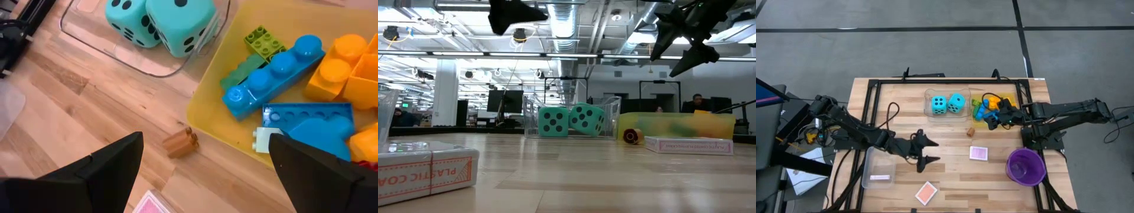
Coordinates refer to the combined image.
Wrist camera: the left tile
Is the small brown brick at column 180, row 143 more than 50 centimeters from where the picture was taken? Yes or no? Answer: No.
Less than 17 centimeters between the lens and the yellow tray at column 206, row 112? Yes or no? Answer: No.
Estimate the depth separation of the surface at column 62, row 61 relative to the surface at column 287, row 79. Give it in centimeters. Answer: 22.6 centimeters.
